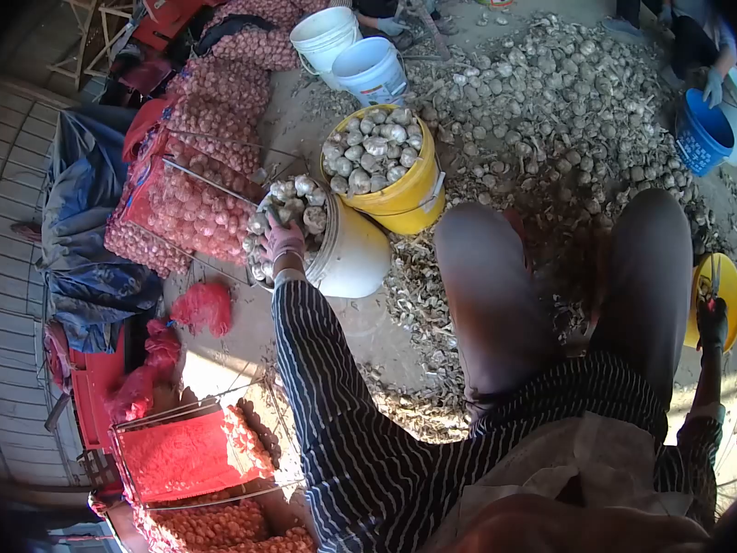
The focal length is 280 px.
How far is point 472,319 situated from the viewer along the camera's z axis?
406mm

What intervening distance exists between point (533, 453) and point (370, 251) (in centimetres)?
65.0

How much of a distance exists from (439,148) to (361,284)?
553 millimetres

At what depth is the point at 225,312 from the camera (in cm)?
126.3

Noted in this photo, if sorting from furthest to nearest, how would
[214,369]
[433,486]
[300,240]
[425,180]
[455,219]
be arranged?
[214,369], [425,180], [300,240], [455,219], [433,486]

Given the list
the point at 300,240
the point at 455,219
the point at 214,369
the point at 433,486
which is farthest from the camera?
the point at 214,369

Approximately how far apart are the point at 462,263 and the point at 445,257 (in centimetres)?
2.8

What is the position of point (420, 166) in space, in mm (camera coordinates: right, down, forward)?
(117, -247, 593)

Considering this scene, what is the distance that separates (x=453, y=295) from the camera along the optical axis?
418 mm

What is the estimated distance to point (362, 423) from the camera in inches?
11.03

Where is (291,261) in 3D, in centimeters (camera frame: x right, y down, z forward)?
(-14.6, -2.8, 52.1)

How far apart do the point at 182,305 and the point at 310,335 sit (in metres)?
1.397

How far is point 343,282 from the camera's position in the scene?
76.4 cm

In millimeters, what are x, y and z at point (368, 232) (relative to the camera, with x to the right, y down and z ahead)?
(-1, -125, 795)

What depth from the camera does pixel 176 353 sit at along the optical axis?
1.478 meters

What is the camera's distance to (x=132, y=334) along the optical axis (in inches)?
71.01

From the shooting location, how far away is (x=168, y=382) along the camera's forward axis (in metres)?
1.439

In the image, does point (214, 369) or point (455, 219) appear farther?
point (214, 369)

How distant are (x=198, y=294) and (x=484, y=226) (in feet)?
4.797

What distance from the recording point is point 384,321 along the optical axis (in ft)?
3.026

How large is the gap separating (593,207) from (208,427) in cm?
165.5

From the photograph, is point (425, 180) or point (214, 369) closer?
point (425, 180)
